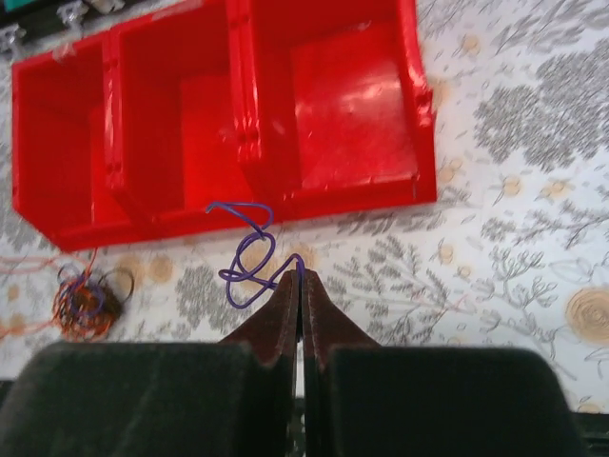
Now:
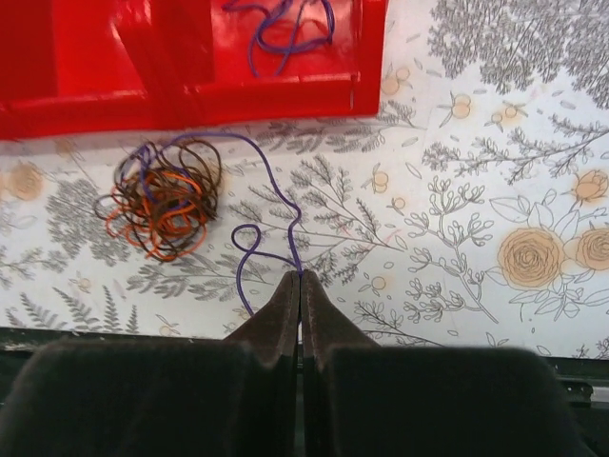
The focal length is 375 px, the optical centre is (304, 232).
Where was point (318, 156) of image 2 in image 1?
[390, 236]
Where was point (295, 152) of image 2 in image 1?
[370, 234]
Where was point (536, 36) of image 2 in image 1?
[570, 123]
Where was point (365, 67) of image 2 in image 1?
[422, 167]
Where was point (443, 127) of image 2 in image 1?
[497, 204]
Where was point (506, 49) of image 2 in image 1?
[545, 135]
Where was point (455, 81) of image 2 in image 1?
[502, 166]
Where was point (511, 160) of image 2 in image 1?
[564, 228]
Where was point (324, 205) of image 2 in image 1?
[398, 276]
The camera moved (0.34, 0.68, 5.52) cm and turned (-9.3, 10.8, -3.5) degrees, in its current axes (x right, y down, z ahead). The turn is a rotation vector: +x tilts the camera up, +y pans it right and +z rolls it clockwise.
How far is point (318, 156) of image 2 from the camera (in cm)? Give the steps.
In image 1: (390, 236)
Lens distortion: small
Corrected for the turn = (390, 236) rotated by (9.3, -10.8, 3.5) degrees = (320, 178)
Disparity in y = 178 - 156 = 22 px
Pixels from centre = 178 - 232 = -54 px
Depth = (focal length * move down - pixels from centre * move ahead) / disparity = (375 * 0.68 - (-54) * 5.52) / 22 = (255 - (-298.08)) / 22 = 553.08 / 22 = 25.1 cm
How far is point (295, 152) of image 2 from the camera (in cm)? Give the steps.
In image 1: (370, 234)
Lens distortion: small
Corrected for the turn = (370, 234) rotated by (9.3, -10.8, 3.5) degrees = (301, 175)
Disparity in y = 175 - 152 = 23 px
Pixels from centre = 175 - 232 = -57 px
Depth = (focal length * move down - pixels from centre * move ahead) / disparity = (375 * 0.68 - (-57) * 5.52) / 23 = (255 - (-314.64)) / 23 = 569.64 / 23 = 24.8 cm
